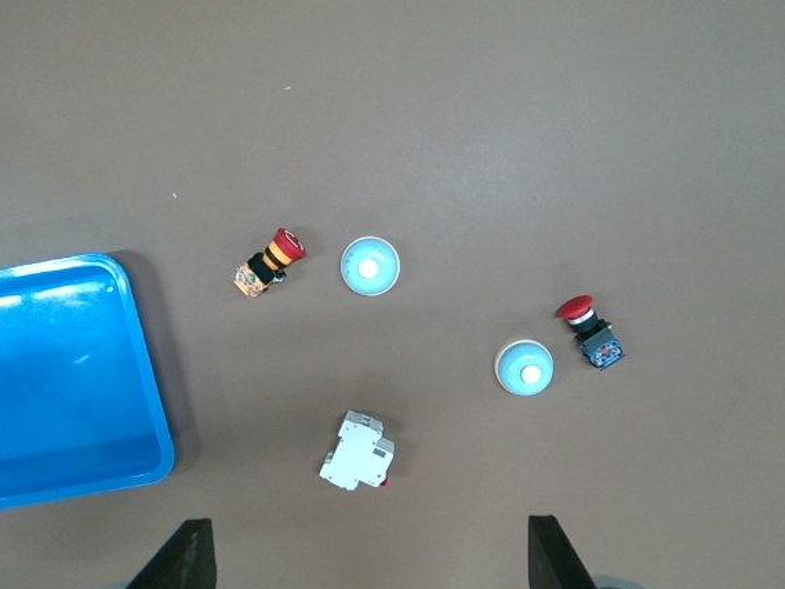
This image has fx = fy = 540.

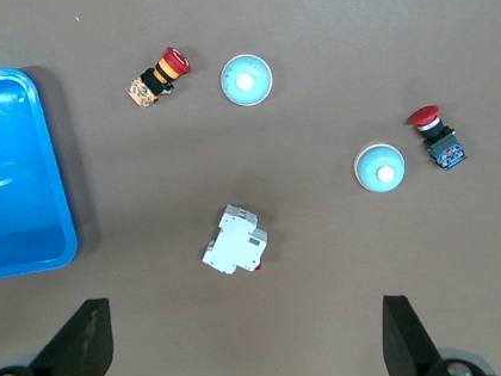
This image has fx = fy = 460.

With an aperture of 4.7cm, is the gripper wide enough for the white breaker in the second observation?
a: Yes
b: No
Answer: b
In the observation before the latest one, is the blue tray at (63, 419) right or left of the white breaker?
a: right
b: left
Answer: b
